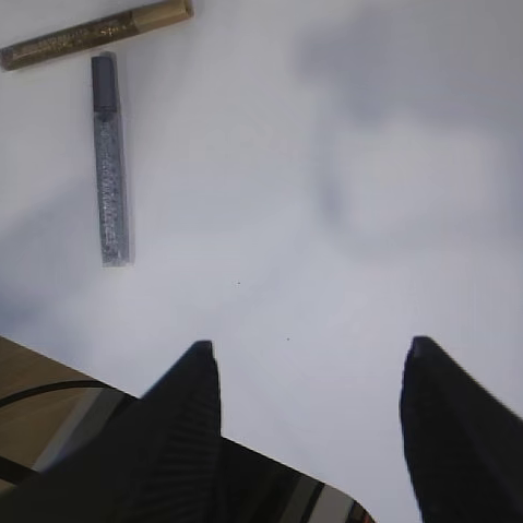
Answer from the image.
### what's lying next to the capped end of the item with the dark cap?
a gold tube

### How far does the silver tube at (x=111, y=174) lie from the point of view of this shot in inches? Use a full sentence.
The distance from the camera to the silver tube at (x=111, y=174) is 13.4in.

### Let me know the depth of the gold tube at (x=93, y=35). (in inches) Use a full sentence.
The camera sees the gold tube at (x=93, y=35) at a depth of 13.0in.

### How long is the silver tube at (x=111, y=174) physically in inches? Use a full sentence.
The estimate for the length of the silver tube at (x=111, y=174) is 5.2in.

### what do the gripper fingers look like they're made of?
black plastic or rubber

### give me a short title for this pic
Two glittery tubes on a white surface

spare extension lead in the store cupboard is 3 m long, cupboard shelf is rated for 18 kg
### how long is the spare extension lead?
The spare extension lead is 3 m long.

